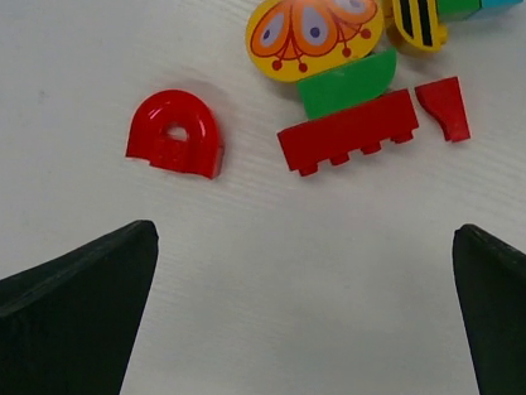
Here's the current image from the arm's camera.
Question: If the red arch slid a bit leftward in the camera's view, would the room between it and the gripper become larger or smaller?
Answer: Larger.

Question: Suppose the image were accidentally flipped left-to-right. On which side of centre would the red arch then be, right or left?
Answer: Right.

